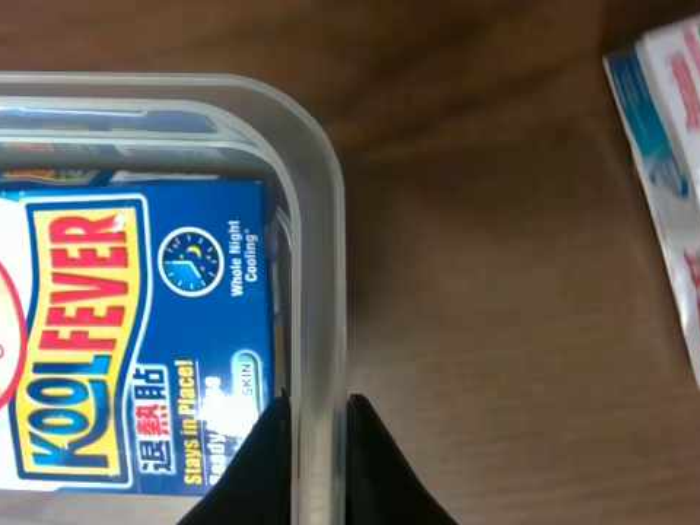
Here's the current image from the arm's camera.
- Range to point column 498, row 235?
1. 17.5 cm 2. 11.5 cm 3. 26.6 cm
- 1
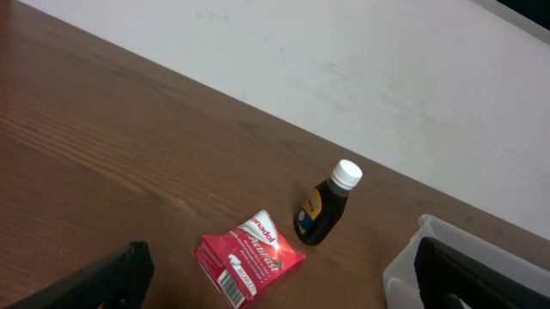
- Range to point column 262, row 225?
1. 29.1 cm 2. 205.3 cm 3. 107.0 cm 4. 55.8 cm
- 1
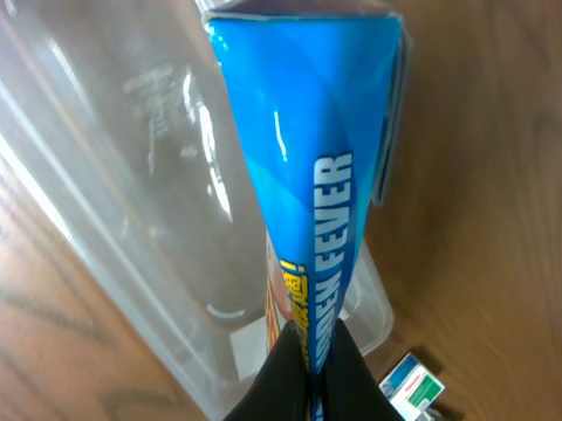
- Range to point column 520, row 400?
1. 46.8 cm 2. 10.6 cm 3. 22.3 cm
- 1
